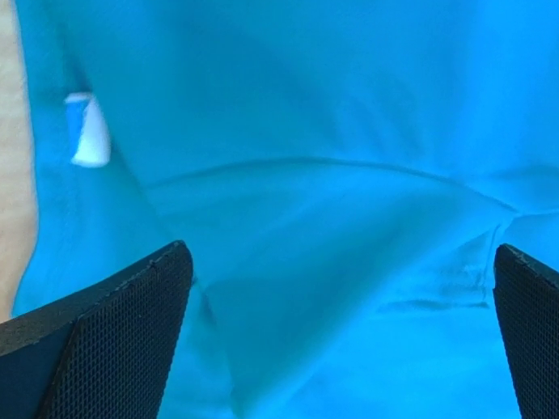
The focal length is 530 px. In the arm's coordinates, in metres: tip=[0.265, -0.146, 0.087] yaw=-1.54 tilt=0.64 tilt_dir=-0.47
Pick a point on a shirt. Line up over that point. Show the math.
Shirt: pixel (451, 75)
Going straight down, the gripper lands at: (279, 176)
Error right in the picture ~ 0.078 m
Error up in the picture ~ 0.040 m
Picture right, in the arm's axes = (cos(yaw), sin(yaw)) = (cos(-1.54), sin(-1.54)) = (0.031, -1.000)
Picture up, in the arm's axes = (-sin(yaw), cos(yaw)) = (1.000, 0.031)
Move = error right * picture right + error up * picture up = 0.078 * (0.031, -1.000) + 0.040 * (1.000, 0.031) = (0.042, -0.077) m
Target = tip + move = (0.265, -0.146) + (0.042, -0.077) = (0.307, -0.223) m
Distance to move = sqrt(0.042**2 + (-0.077)**2) = 0.088 m
Already lined up (within 0.02 m)? 0.088 >= 0.02, so no
